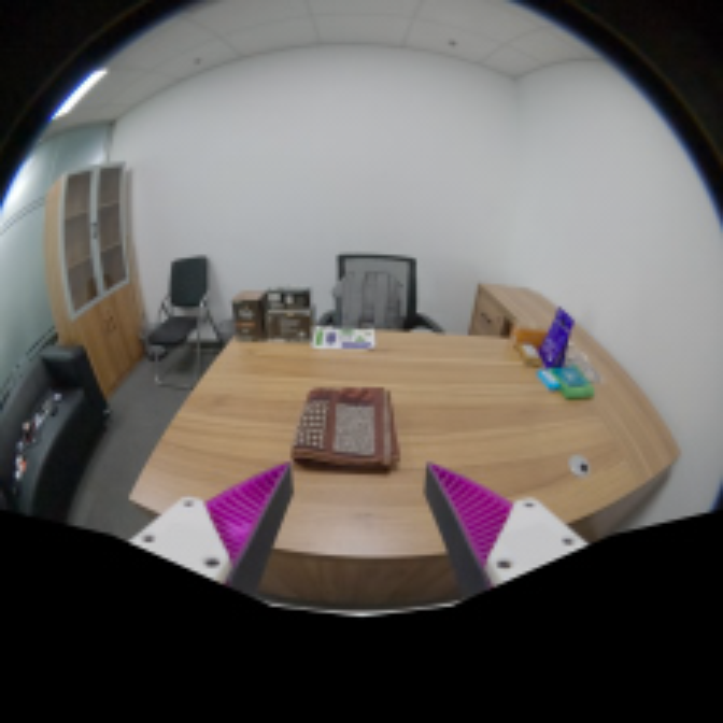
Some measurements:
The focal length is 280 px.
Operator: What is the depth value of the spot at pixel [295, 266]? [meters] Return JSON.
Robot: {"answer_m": 1.89}
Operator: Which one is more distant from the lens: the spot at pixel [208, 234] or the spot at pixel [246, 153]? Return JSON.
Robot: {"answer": "spot at pixel [208, 234]"}
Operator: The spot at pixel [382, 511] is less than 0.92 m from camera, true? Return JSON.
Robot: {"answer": true}
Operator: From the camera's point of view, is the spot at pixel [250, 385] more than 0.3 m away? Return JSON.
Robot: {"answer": true}
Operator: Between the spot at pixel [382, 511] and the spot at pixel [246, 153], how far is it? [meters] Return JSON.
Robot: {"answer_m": 2.13}
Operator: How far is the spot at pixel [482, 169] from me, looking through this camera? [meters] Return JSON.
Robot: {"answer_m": 1.53}
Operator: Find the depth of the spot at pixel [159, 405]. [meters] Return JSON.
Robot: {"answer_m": 1.58}
